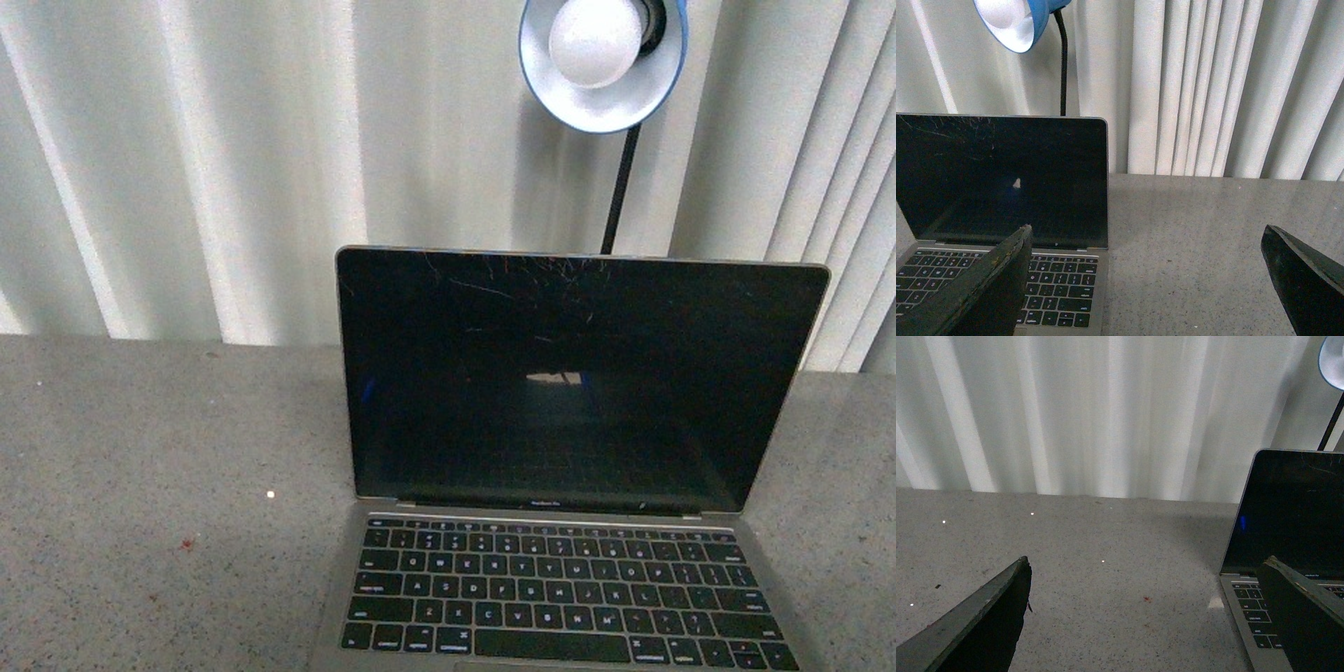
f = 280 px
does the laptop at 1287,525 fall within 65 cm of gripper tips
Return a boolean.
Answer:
True
